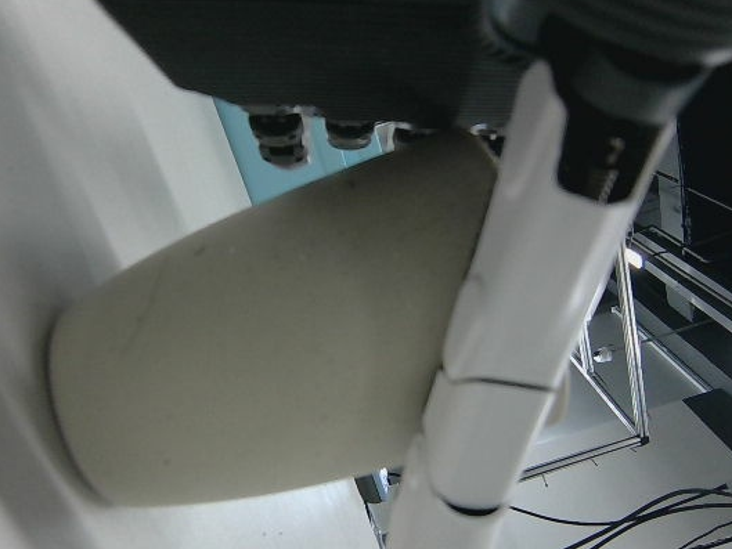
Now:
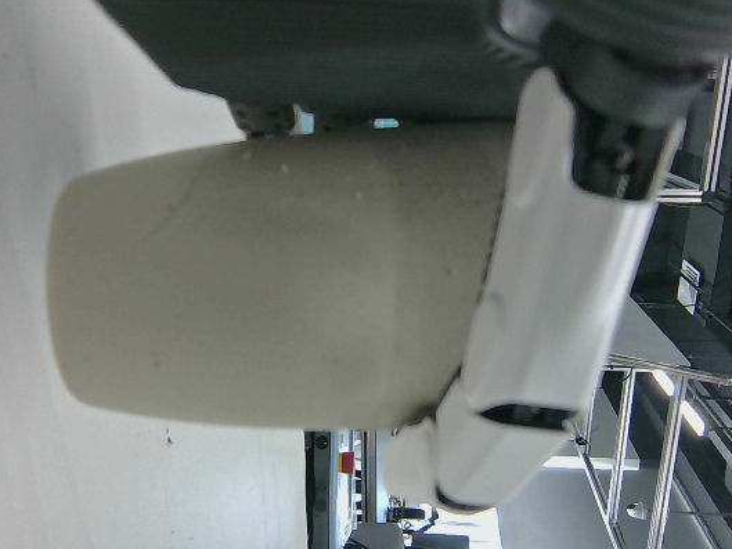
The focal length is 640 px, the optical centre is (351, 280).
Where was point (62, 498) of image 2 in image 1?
[150, 547]
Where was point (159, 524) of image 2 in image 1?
[251, 531]
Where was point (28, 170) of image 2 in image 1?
out of view
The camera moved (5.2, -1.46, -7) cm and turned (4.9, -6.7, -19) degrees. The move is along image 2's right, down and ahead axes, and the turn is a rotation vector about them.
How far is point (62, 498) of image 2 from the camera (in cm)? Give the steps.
In image 1: (150, 547)
Lens distortion: small
With the camera's turn undone = (150, 547) rotated by (-4.9, 6.7, 19) degrees = (139, 532)
Parallax in x = 139 - 62 = 77 px
Pixels from centre = 139 - 351 = -212 px
Depth = (focal length · move right - pixels from centre · move ahead) / parallax = (640 · 5.2 - (-212) · (-7)) / 77 = (3328 - 1484) / 77 = 1844 / 77 = 23.9 cm
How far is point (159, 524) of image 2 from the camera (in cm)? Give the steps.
In image 1: (251, 531)
Lens distortion: small
With the camera's turn undone = (251, 531) rotated by (-4.9, 6.7, 19) degrees = (237, 555)
Parallax in x = 237 - 159 = 78 px
Pixels from centre = 237 - 351 = -114 px
Depth = (focal length · move right - pixels from centre · move ahead) / parallax = (640 · 5.2 - (-114) · (-7)) / 78 = (3328 - 798) / 78 = 2530 / 78 = 32.4 cm
